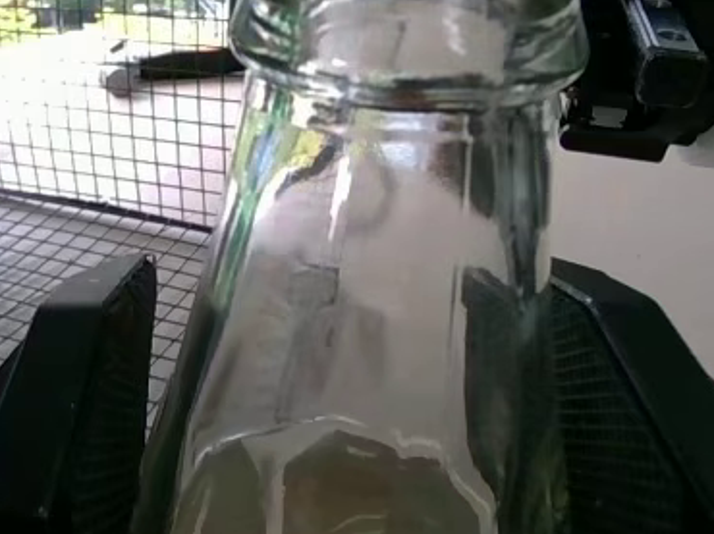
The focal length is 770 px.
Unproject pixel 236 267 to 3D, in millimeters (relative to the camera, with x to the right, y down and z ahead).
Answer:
(-13, 0, 78)

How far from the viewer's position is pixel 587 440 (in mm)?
78

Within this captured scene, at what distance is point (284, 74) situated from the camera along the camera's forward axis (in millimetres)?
75

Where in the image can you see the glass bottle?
[383, 320]

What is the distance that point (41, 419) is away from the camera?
6.4 centimetres

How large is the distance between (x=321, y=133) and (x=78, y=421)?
3.5cm

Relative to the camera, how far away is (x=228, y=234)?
8.0 centimetres

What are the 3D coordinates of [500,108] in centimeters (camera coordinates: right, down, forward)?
(1.4, -1.5, 7.5)

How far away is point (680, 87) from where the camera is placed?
0.15 m

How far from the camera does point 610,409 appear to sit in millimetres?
74

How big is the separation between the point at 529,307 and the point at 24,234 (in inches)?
13.63

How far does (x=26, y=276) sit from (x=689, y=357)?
1.035ft

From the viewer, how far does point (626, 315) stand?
80 mm

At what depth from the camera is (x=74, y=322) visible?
0.246 feet

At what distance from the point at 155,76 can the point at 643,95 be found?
1.763ft
